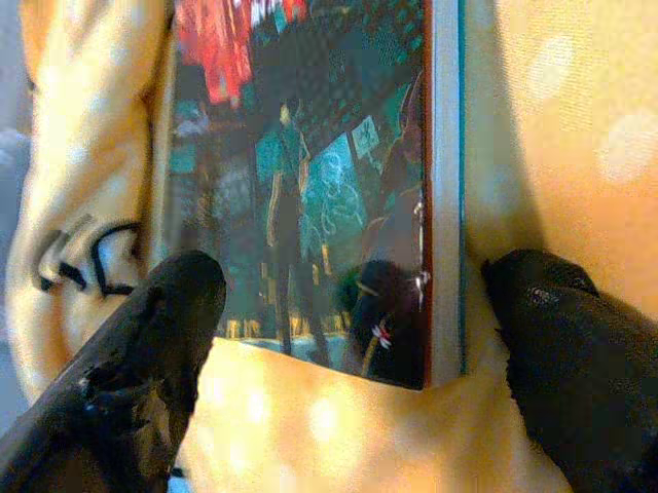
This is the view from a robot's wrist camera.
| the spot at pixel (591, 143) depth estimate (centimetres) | 8.4 |
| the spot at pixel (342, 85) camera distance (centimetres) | 11.1 |
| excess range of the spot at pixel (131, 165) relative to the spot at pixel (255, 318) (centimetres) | 9.1 |
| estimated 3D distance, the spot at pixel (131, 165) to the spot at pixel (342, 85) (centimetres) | 16.7 |
